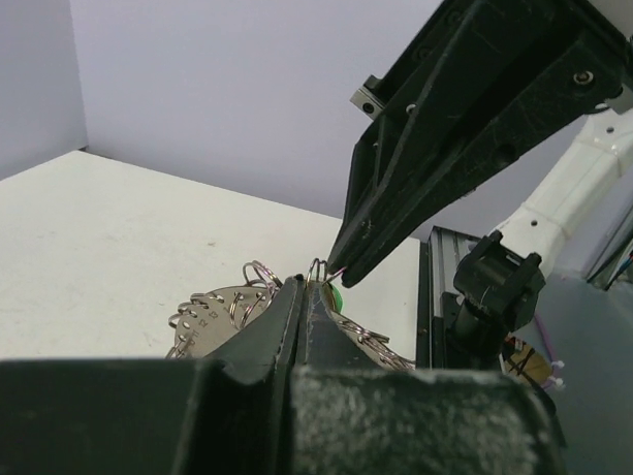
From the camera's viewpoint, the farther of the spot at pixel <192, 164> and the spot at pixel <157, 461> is the spot at pixel <192, 164>.
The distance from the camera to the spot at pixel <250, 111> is 75.1cm.
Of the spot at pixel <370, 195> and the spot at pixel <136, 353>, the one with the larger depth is the spot at pixel <136, 353>.
